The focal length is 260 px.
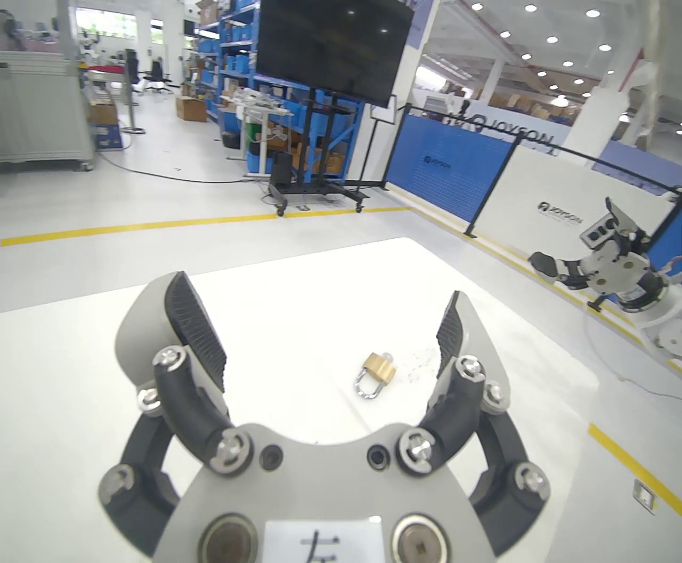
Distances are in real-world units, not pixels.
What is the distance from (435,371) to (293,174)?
285.1 cm

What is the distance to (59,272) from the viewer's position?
3.985 ft

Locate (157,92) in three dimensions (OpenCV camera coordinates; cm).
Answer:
(-394.7, -429.4, 546.3)

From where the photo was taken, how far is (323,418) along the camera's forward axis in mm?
317

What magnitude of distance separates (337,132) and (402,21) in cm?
113.9

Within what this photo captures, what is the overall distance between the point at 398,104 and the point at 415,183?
1.033 m

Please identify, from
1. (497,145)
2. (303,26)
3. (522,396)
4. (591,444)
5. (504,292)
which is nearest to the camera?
(522,396)

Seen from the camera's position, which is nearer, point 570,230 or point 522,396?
point 522,396

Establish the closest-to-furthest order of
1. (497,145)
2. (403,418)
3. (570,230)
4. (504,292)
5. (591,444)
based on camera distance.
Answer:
(403,418) < (591,444) < (504,292) < (570,230) < (497,145)

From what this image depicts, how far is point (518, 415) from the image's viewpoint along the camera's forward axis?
0.391 metres

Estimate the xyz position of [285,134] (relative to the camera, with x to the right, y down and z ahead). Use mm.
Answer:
(-553, -1785, 3044)

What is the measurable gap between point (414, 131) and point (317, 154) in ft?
4.806

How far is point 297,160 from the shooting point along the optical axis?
287.8 centimetres

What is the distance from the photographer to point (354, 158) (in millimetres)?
3375

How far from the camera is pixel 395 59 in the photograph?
7.440 feet

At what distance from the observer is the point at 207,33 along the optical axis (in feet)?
16.804

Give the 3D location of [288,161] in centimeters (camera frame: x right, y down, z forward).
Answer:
(-39.7, -111.0, 233.4)

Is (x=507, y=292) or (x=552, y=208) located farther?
(x=552, y=208)

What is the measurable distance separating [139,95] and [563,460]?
8320 millimetres

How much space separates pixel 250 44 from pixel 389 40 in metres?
2.445

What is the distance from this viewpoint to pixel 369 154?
354.6 centimetres

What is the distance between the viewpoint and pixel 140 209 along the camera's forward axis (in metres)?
1.849

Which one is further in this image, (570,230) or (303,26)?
(570,230)
